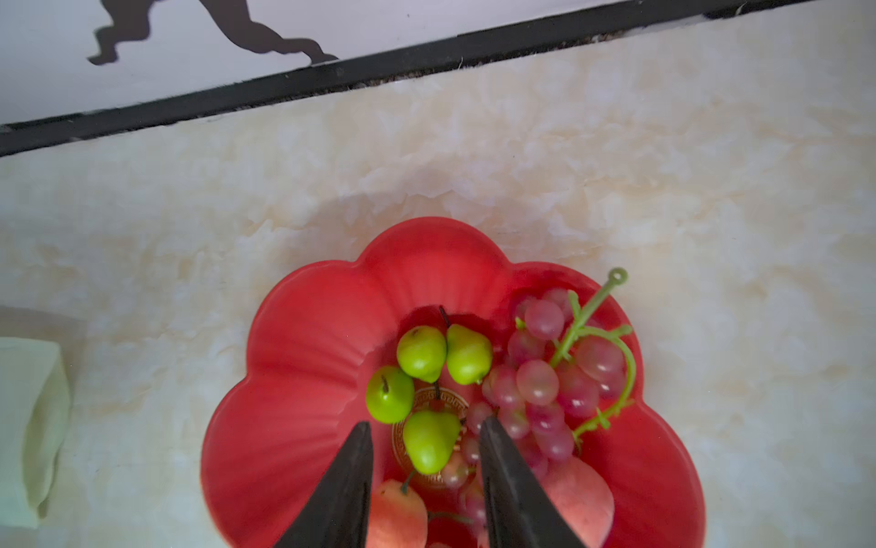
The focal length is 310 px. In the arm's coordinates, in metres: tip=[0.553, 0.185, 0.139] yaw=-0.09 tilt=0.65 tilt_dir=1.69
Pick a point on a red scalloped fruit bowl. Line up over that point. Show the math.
Red scalloped fruit bowl: pixel (333, 318)
Where the gripper would land: (448, 376)
Error right in the picture ≈ -0.070 m
Error up in the picture ≈ 0.033 m
Picture right, in the arm's axes = (cos(yaw), sin(yaw)) = (cos(-0.09), sin(-0.09)) = (0.996, -0.090)
Picture up, in the arm's axes = (-sin(yaw), cos(yaw)) = (0.090, 0.996)
Move = error right × picture right + error up × picture up = -0.070 × (0.996, -0.090) + 0.033 × (0.090, 0.996) = (-0.067, 0.039) m
New position = tip + move = (0.553, 0.185) + (-0.067, 0.039) = (0.486, 0.224) m
Distance to move = √((-0.067)² + 0.039²) = 0.078 m
Lined up to begin with (within 0.02 m)? 0.078 ≥ 0.02, so no
